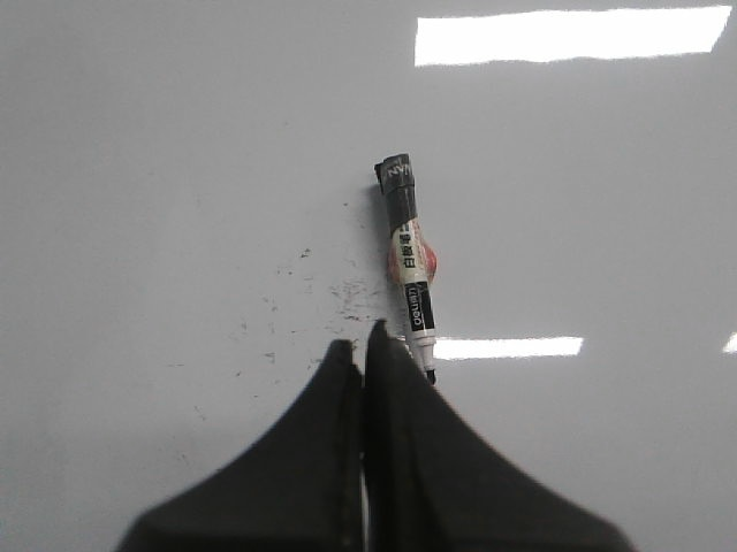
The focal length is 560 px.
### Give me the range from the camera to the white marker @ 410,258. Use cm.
33.0 centimetres

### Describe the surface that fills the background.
It is a smooth, glossy, pale grey surface with some dark smudges and bright reflections of lights.

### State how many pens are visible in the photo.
Just one

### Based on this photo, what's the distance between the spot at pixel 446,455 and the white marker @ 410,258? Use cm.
25.6 centimetres

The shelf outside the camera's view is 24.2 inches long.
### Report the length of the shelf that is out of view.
The shelf is 24.2 inches long.

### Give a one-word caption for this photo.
Marker

